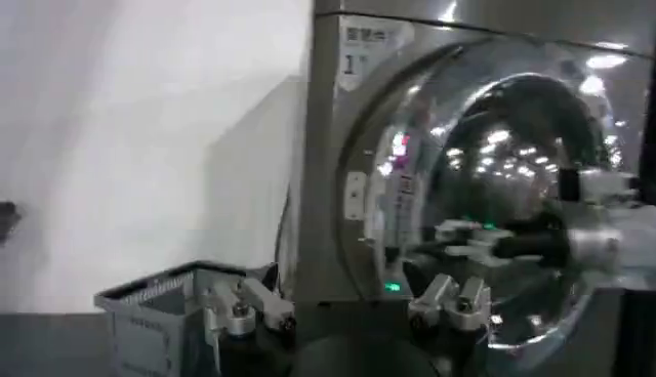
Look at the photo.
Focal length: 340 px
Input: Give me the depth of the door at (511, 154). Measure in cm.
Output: The depth is 62.5 centimetres.
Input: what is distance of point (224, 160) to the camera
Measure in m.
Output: I'd say 1.358 metres.
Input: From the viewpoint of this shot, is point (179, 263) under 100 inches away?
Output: yes
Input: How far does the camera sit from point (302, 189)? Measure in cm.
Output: Its depth is about 61.1 centimetres.
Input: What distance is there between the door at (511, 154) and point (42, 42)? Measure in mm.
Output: Somewhere around 1594 millimetres.
